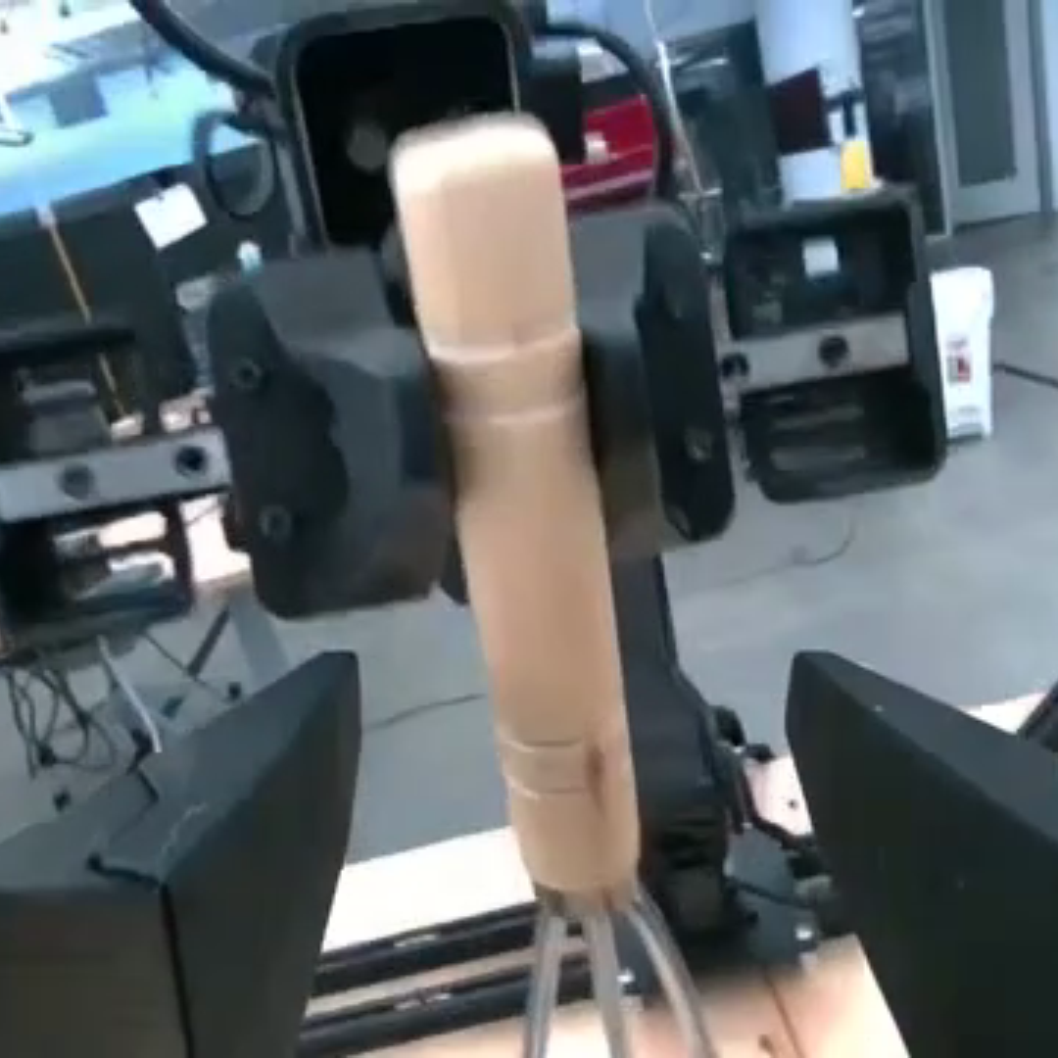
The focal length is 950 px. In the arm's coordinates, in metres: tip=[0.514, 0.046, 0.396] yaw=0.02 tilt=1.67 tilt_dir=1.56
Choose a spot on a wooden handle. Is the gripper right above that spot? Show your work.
Wooden handle: at (471, 166)
Spot straight below the gripper: (583, 703)
Error right in the image ≈ 0.002 m
Error up in the image ≈ -0.006 m (measured in the arm's xy plane; from this camera angle, the point appears above the landing spot)
Image right, in the arm's axes = (cos(yaw), sin(yaw)) = (cos(0.02), sin(0.02)) = (1.000, 0.020)
Image up, in the arm's axes = (-sin(yaw), cos(yaw)) = (-0.020, 1.000)
Move = error right × image right + error up × image up = 0.002 × (1.000, 0.020) + (-0.006) × (-0.020, 1.000) = (0.002, -0.006) m
Target = tip + move = (0.514, 0.046) + (0.002, -0.006) = (0.516, 0.040) m
Length of the move = √(0.002² + (-0.006)²) = 0.006 m
Lined up (within 0.02 m)? 0.006 < 0.02, so yes
